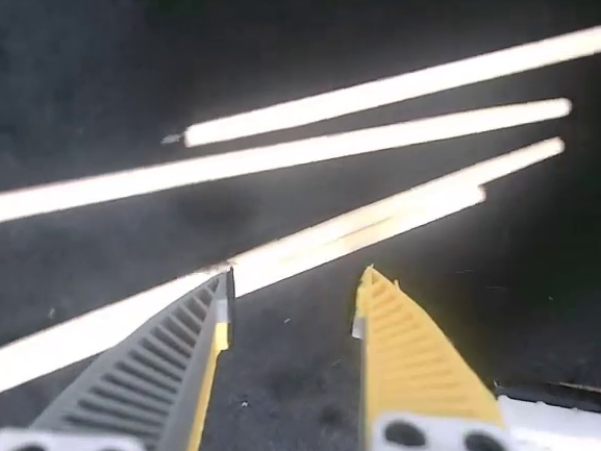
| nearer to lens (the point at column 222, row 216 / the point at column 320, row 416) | The point at column 222, row 216. |
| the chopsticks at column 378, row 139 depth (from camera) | 130 mm. |
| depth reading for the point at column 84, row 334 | 152 mm. |
